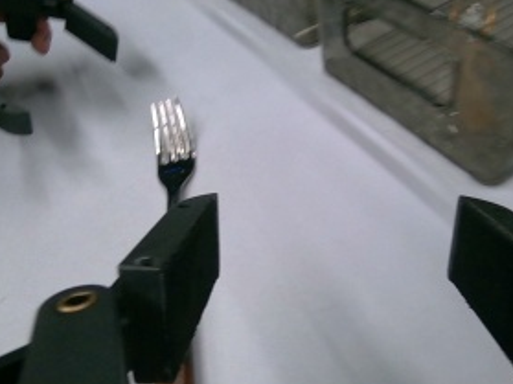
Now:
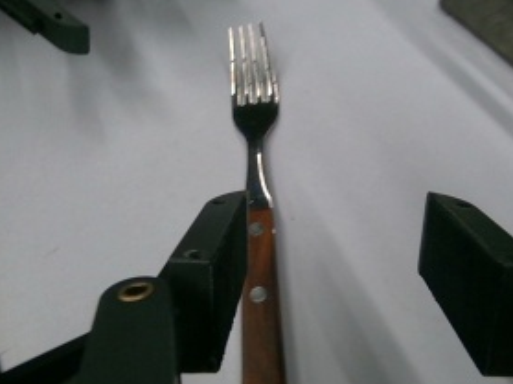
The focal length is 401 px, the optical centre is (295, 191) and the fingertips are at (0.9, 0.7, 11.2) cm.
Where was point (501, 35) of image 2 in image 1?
[368, 88]
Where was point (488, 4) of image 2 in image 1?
[356, 67]
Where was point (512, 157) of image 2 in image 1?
[380, 178]
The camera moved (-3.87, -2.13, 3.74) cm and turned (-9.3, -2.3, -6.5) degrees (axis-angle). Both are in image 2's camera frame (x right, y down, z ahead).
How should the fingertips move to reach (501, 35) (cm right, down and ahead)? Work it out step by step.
Match in image 1: (368, 88)
Lens distortion: small
Corrected for the turn = (368, 88) rotated by (9.3, 2.3, 6.5) degrees = (405, 24)
Disparity in x = 405 − 501 = -96 px
Pixels from centre = 405 − 295 = 110 px
Depth = (focal length × move right − pixels from centre × move ahead) ÷ disparity = (401 × (-3.87) − 110 × 3.74) ÷ (-96) = (-1551.87 − 411.4) ÷ (-96) = -1963.27 ÷ (-96) = 20.5 cm
Right of the camera = (x − centre x) × depth ÷ focal length = (501 − 295) × 20.5 ÷ 401 = 10.5 cm
Down from the camera = (y − centre y) × depth ÷ focal length = (35 − 191) × 20.5 ÷ 401 = -8.0 cm
Offset = (right, down, depth) − fingertips = (10.5, -8.0, 20.5) − (0.9, 0.7, 11.2) = (9.6, -8.7, 9.3) cm
Would closing now pinch that exact spot? no
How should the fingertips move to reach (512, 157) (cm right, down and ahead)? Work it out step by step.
Match in image 1: (380, 178)
Lens distortion: small
Corrected for the turn = (380, 178) rotated by (9.3, 2.3, 6.5) degrees = (403, 123)
Disparity in x = 403 − 512 = -109 px
Pixels from centre = 403 − 295 = 108 px
Depth = (focal length × move right − pixels from centre × move ahead) ÷ disparity = (401 × (-3.87) − 108 × 3.74) ÷ (-109) = (-1551.87 − 403.92) ÷ (-109) = -1955.79 ÷ (-109) = 17.9 cm
Right of the camera = (x − centre x) × depth ÷ focal length = (512 − 295) × 17.9 ÷ 401 = 9.7 cm
Down from the camera = (y − centre y) × depth ÷ focal length = (157 − 191) × 17.9 ÷ 401 = -1.5 cm
Offset = (right, down, depth) − fingertips = (9.7, -1.5, 17.9) − (0.9, 0.7, 11.2) = (8.8, -2.2, 6.7) cm
Would closing now pinch that exact spot? no
